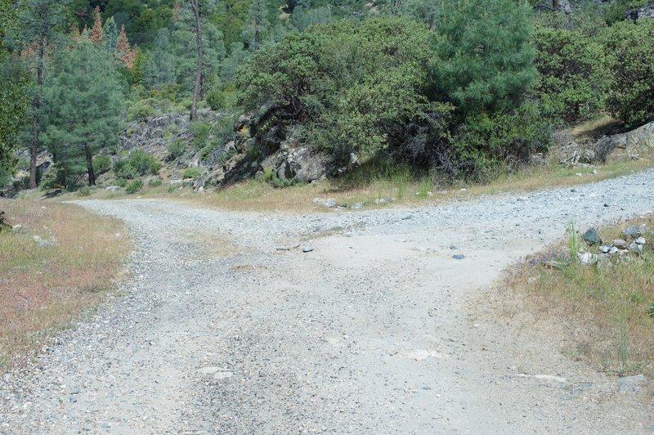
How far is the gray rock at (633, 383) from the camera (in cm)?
535.9
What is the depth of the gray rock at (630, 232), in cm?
904.7
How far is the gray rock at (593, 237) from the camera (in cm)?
897.7
